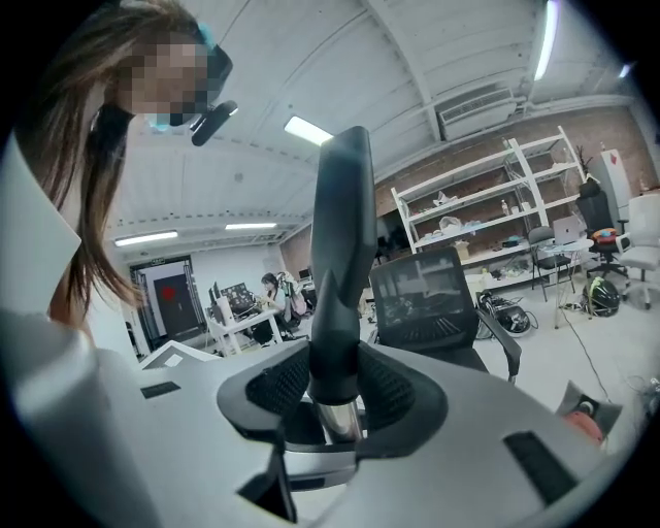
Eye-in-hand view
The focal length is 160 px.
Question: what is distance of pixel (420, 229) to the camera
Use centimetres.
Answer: 280 cm

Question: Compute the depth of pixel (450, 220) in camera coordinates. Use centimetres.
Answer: 207 cm

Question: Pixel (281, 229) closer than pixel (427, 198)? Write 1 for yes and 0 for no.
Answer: 0

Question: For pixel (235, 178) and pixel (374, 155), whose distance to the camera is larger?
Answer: pixel (374, 155)

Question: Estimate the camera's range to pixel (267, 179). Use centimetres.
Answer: 263 cm

